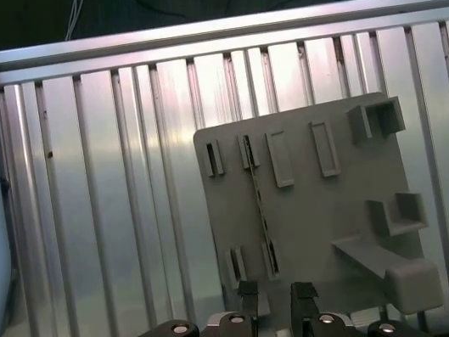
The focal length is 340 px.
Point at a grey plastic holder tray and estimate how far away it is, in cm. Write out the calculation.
Pixel: (333, 219)
Edges: (215, 239), (421, 197)
Size in the image = √((421 - 215)² + (239 - 197)²) = 210 px
Actual size ≈ 20.2 cm
Depth = focal length · actual size / size in the image = 340 · 20.2 / 210 = 32.7 cm
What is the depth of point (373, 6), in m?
0.359
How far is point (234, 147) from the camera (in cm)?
34.4
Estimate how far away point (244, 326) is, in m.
0.108
